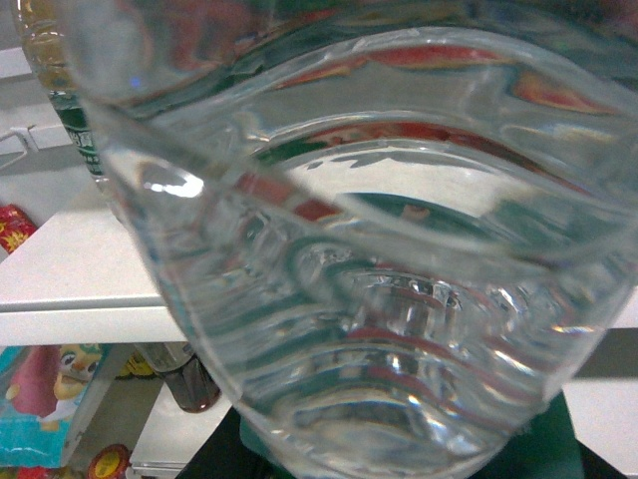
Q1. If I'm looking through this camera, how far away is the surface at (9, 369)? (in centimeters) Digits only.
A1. 53.5

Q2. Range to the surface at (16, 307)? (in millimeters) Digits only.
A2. 311

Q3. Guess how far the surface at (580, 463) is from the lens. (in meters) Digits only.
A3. 0.060

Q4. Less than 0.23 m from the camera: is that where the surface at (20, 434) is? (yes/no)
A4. no

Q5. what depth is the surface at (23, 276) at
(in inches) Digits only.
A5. 13.3

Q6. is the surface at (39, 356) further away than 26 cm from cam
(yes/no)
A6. yes

